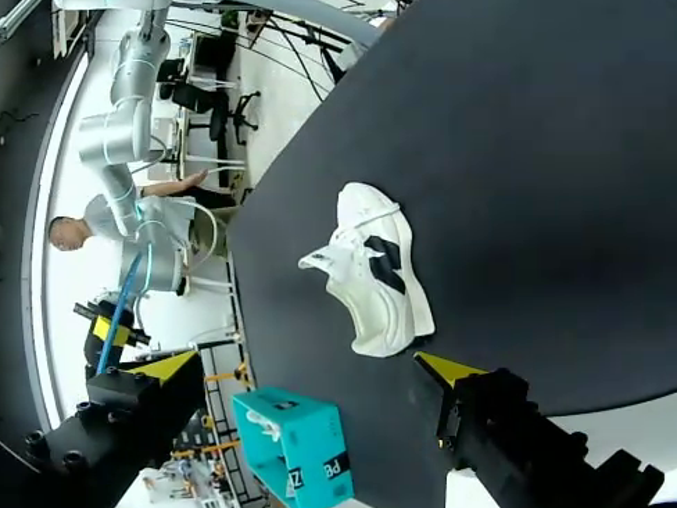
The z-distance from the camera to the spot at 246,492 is 2.7m.
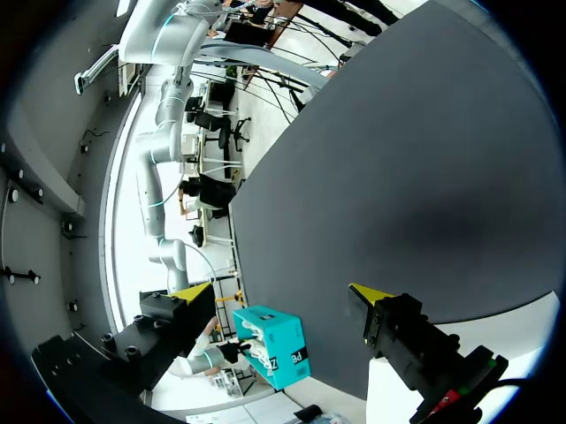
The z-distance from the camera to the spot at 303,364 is 0.6m.
